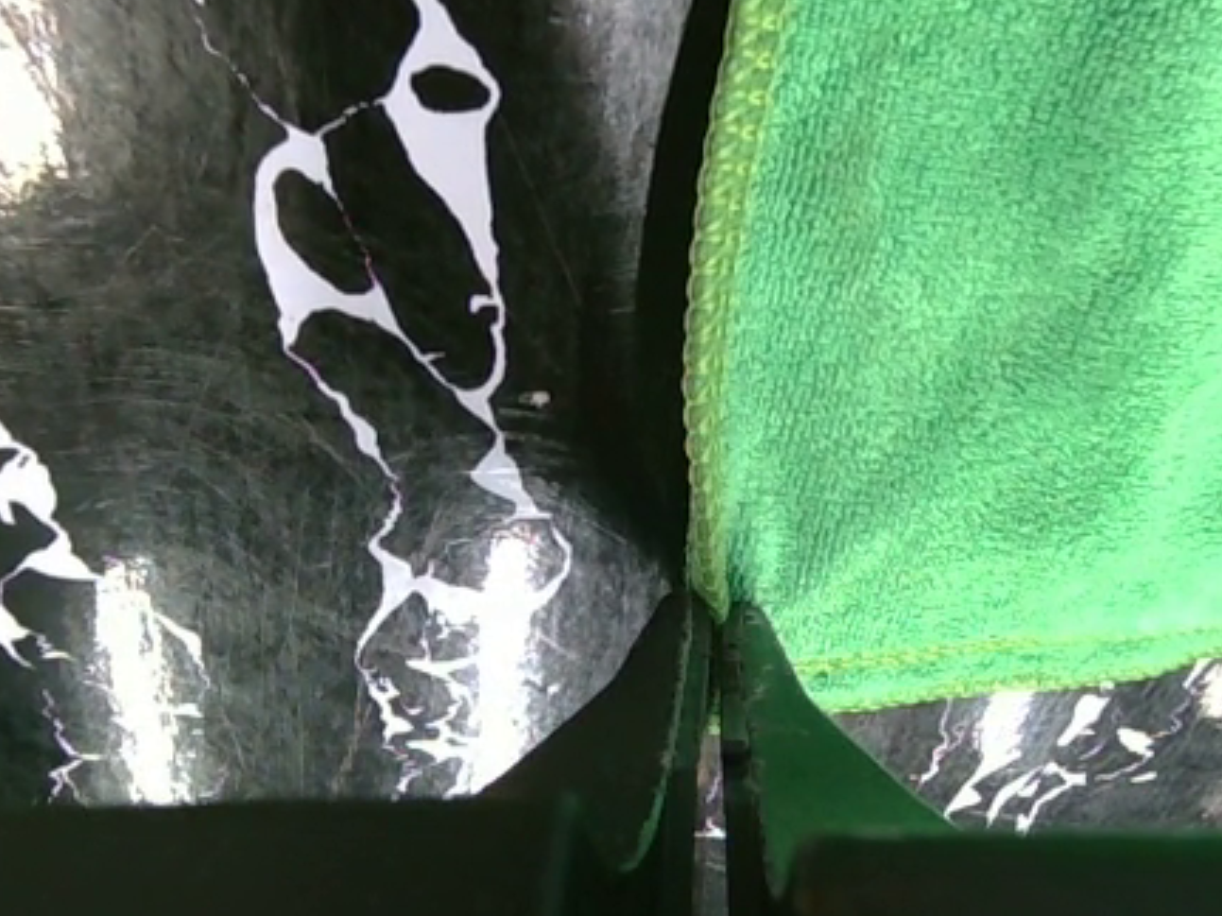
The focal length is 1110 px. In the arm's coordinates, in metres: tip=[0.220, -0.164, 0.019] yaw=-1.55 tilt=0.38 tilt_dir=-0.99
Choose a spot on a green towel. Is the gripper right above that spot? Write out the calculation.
Green towel: pixel (1166, 265)
Where the gripper would land: (693, 572)
Offset right in the image ≈ 0.062 m
Offset up in the image ≈ 0.043 m
Image right, in the arm's axes = (cos(yaw), sin(yaw)) = (cos(-1.55), sin(-1.55)) = (0.021, -1.000)
Image up, in the arm's axes = (-sin(yaw), cos(yaw)) = (1.000, 0.021)
Move = offset right × image right + offset up × image up = 0.062 × (0.021, -1.000) + 0.043 × (1.000, 0.021) = (0.044, -0.061) m
New position = tip + move = (0.220, -0.164) + (0.044, -0.061) = (0.264, -0.225) m
Length of the move = √(0.044² + (-0.061)²) = 0.075 m
Lined up (within 0.02 m)? 0.075 ≥ 0.02, so no
